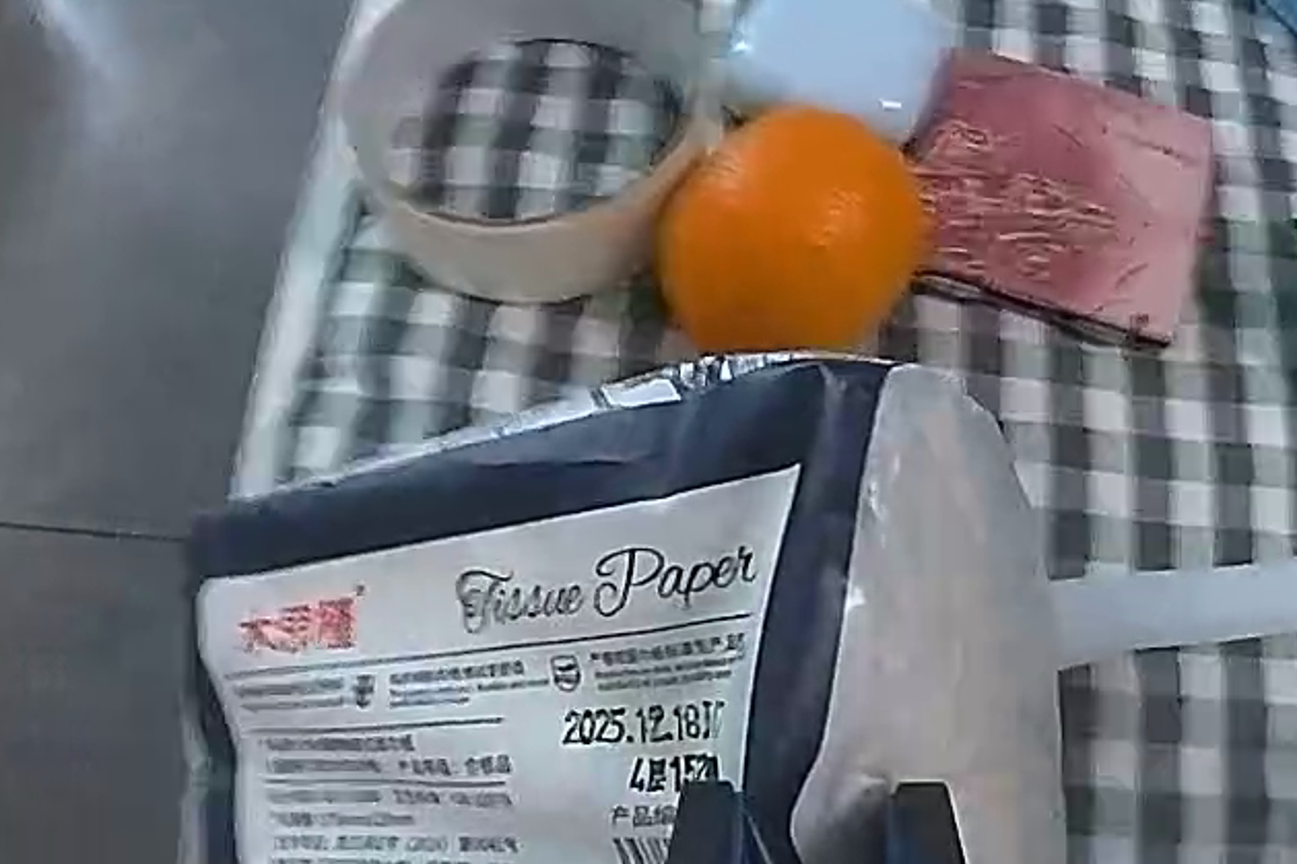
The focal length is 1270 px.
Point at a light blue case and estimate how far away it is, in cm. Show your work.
Position in the image: (844, 56)
Opposite edges: (733, 22), (944, 71)
Apparent size = sqrt((944 - 733)**2 + (71 - 22)**2) = 217 px
Physical size ~ 5.2 cm
Depth = focal length * physical size / apparent size = 1270 * 5.2 / 217 = 30.4 cm
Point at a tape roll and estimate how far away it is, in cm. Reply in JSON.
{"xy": [524, 124], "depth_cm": 29.3}
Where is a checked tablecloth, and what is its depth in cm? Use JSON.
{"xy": [1267, 413], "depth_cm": 27.3}
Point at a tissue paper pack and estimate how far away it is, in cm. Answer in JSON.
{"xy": [524, 722], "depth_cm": 14.1}
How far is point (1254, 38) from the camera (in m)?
0.311
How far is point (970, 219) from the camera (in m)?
0.282
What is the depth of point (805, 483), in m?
0.131
